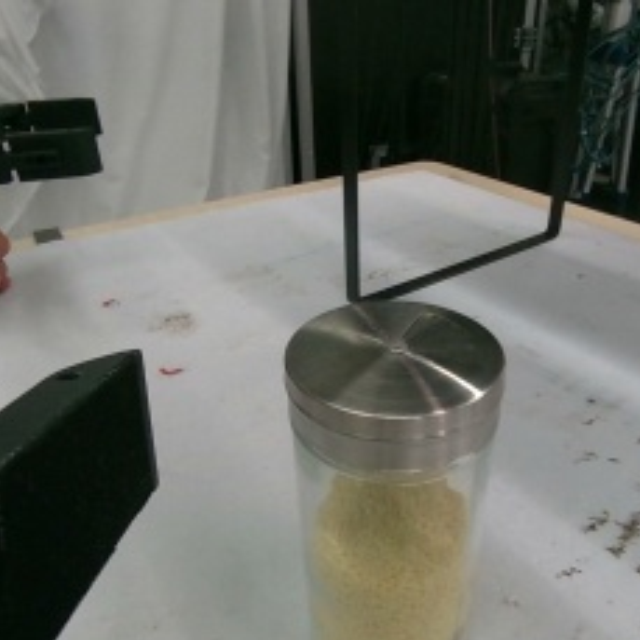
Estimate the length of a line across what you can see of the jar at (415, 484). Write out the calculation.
Actual span ≈ 4.2 cm
Opposite edges: (300, 484), (482, 484)
Apparent span = 482 - 300 = 182 px
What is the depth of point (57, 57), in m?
1.433
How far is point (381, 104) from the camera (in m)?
2.018
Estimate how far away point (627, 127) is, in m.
2.249
